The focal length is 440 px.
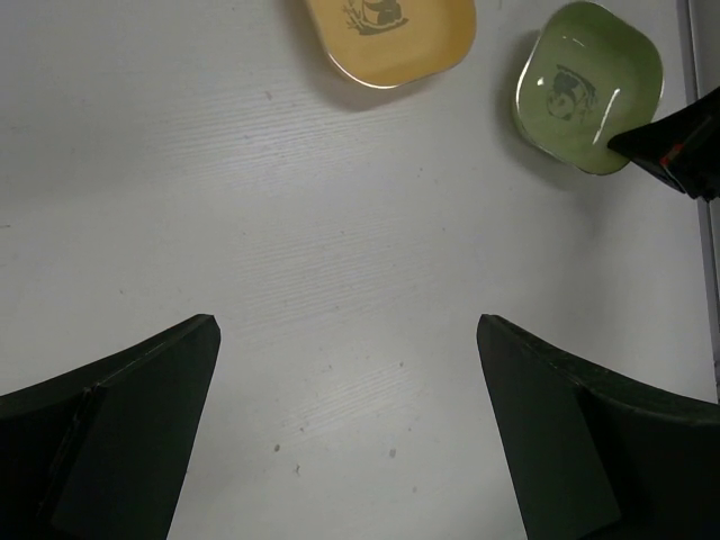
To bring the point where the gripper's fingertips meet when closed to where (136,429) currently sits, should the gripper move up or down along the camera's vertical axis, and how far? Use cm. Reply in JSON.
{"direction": "down", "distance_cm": 1.8}

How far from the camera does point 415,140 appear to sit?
1.283ft

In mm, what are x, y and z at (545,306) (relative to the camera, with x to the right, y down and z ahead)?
(190, 32, 458)

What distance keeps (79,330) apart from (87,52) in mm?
191

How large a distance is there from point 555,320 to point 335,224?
26.2cm

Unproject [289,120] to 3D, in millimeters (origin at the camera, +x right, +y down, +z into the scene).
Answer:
(-58, -124, 349)

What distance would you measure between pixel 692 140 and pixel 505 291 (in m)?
0.20

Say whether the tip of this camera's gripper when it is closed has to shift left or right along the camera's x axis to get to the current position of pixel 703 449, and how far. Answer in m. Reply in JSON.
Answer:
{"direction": "right", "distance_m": 0.047}

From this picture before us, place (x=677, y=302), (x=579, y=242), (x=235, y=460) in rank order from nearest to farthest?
(x=235, y=460) → (x=579, y=242) → (x=677, y=302)

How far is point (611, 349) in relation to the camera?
1.639 feet

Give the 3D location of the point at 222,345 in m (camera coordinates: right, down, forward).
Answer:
(-0.109, 0.054, 0.341)

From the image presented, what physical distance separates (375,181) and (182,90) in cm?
16.4

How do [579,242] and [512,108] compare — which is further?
[579,242]

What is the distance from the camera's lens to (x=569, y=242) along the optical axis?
1.526ft

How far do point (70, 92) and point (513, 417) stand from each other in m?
0.34

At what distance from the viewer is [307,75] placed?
1.155 feet

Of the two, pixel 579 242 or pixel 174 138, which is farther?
pixel 579 242

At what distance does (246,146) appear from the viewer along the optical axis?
338mm

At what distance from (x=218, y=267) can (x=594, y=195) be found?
396 mm

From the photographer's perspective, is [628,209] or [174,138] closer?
[174,138]

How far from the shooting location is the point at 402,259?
39.3cm

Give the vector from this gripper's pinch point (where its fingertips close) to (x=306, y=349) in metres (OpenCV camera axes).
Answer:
(-0.041, 0.044, 0.216)

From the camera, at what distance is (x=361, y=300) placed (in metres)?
0.38

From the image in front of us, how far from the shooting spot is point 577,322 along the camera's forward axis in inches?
18.76

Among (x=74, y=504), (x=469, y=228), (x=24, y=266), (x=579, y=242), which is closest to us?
(x=74, y=504)

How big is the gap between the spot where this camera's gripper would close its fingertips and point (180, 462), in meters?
0.06

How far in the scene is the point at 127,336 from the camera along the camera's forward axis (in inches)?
12.44
